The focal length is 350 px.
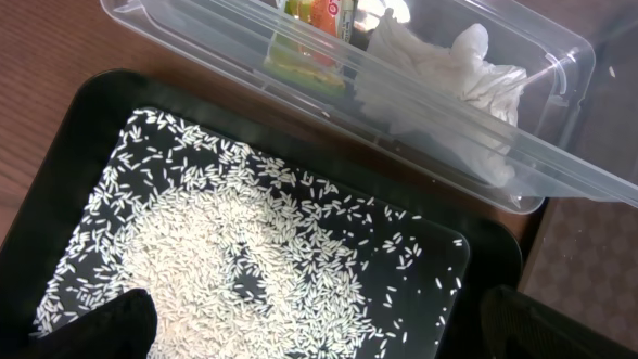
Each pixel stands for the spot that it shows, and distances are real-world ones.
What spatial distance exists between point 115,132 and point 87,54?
0.193ft

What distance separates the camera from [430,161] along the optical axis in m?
0.243

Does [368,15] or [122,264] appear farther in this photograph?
[368,15]

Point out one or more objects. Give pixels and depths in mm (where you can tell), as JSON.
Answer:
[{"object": "black tray", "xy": [487, 258], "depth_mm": 231}, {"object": "clear container", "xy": [574, 170]}]

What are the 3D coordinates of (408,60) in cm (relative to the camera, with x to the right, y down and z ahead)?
(5.6, -7.5, 22.2)

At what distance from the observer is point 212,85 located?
0.236 metres

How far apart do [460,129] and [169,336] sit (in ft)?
0.680

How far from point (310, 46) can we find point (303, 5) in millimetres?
100

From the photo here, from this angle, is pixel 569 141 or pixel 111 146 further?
pixel 569 141

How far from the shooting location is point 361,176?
22.9 cm

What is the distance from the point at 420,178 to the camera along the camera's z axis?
0.797ft

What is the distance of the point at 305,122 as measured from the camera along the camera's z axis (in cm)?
23.9

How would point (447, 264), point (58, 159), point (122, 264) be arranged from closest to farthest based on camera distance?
point (58, 159)
point (122, 264)
point (447, 264)

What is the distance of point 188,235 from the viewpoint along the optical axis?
0.224 m

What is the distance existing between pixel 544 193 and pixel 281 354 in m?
0.194

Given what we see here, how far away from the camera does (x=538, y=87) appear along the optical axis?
25.8 centimetres

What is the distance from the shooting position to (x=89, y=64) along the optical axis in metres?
0.231

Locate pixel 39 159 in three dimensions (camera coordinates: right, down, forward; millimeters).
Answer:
(-180, -13, 223)
